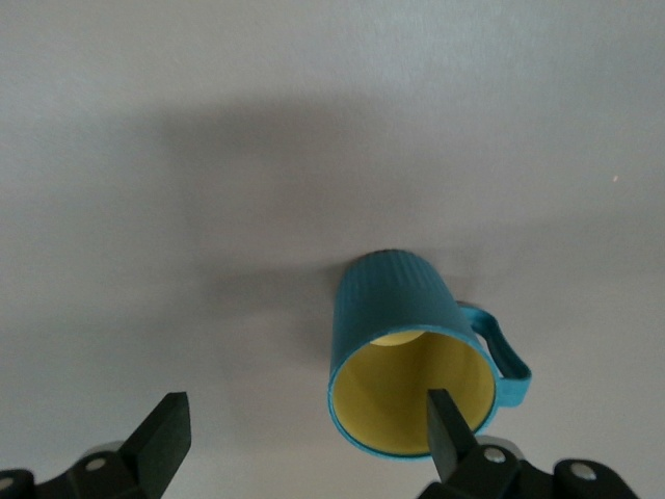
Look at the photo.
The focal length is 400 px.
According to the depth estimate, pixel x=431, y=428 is 14.1 cm from the camera.
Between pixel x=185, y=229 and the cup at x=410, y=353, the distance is 17.0 cm.
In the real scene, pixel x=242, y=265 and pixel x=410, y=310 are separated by 12.2 cm, point to point.
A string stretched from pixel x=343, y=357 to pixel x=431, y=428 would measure 5.5 cm.
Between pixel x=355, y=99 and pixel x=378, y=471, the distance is 29.5 cm.
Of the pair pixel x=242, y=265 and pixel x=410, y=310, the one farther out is pixel x=242, y=265.
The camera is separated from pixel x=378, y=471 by 33.7 cm.
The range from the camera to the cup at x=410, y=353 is 27.2 cm.
